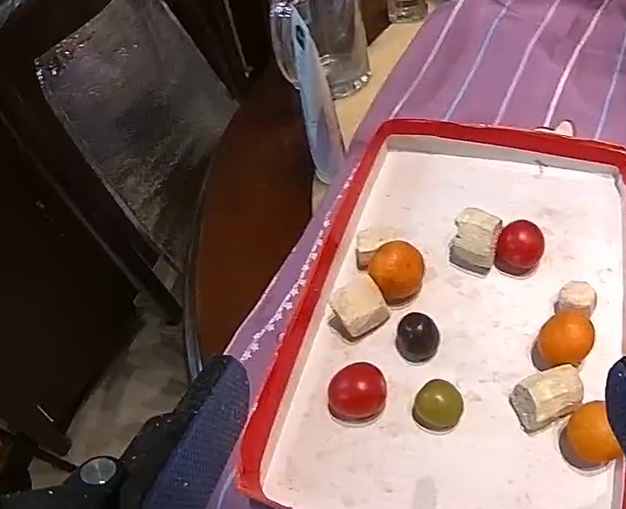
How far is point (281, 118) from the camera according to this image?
0.547m

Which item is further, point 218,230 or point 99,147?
point 99,147

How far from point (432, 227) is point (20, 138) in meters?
0.425

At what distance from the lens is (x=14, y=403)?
104.8 centimetres

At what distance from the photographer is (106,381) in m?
1.304

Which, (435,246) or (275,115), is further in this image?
(275,115)

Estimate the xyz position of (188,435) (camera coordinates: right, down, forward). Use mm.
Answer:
(-25, 34, 95)

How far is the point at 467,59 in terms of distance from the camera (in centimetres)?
45.0

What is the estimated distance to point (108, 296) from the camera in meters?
1.289

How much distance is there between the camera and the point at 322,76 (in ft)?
1.244

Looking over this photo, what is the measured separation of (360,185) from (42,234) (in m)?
0.935

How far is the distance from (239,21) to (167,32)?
1.231 m

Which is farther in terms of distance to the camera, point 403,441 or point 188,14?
point 188,14

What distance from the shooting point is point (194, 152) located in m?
0.704

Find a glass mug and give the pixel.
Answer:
(324, 20)

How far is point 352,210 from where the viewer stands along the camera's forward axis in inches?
14.83

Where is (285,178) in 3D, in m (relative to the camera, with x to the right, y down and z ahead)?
(-0.026, -0.071, 0.487)

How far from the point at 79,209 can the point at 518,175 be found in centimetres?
46.8
